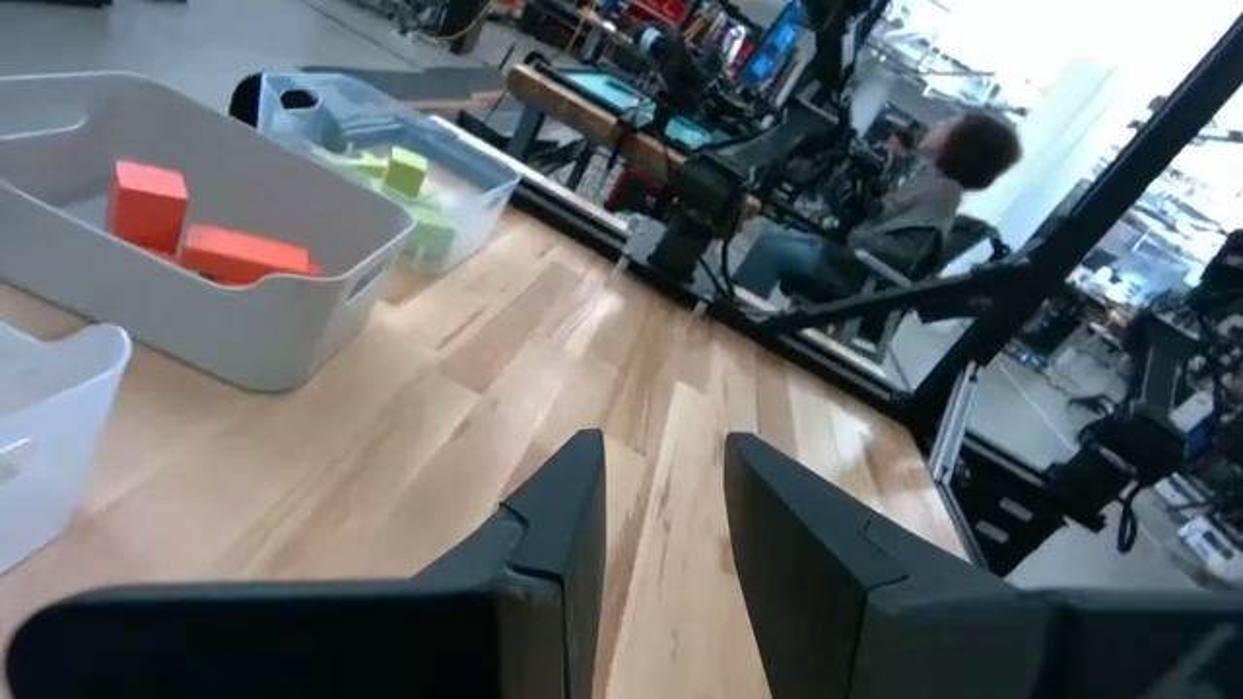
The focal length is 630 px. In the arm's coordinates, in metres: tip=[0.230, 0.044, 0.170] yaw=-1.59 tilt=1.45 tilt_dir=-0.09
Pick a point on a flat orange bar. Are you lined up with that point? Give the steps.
Flat orange bar: at (245, 253)
Going straight down, the gripper lands: below the picture
Error right in the picture ≈ -0.176 m
Error up in the picture ≈ 0.242 m
Picture right, in the arm's axes = (cos(yaw), sin(yaw)) = (cos(-1.59), sin(-1.59)) = (-0.019, -1.000)
Picture up, in the arm's axes = (-sin(yaw), cos(yaw)) = (1.000, -0.019)
Move = error right × picture right + error up × picture up = -0.176 × (-0.019, -1.000) + 0.242 × (1.000, -0.019) = (0.245, 0.171) m
Target = tip + move = (0.230, 0.044) + (0.245, 0.171) = (0.475, 0.215) m
Distance to move = √(0.245² + 0.171²) = 0.299 m
Lined up (within 0.02 m)? 0.299 ≥ 0.02, so no
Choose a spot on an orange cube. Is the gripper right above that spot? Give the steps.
Orange cube: at (150, 200)
Going straight down, the gripper lands: below the picture
Error right in the picture ≈ -0.223 m
Error up in the picture ≈ 0.233 m
Picture right, in the arm's axes = (cos(yaw), sin(yaw)) = (cos(-1.59), sin(-1.59)) = (-0.019, -1.000)
Picture up, in the arm's axes = (-sin(yaw), cos(yaw)) = (1.000, -0.019)
Move = error right × picture right + error up × picture up = -0.223 × (-0.019, -1.000) + 0.233 × (1.000, -0.019) = (0.237, 0.219) m
Target = tip + move = (0.230, 0.044) + (0.237, 0.219) = (0.467, 0.263) m
Distance to move = √(0.237² + 0.219²) = 0.323 m
Lined up (within 0.02 m)? 0.323 ≥ 0.02, so no
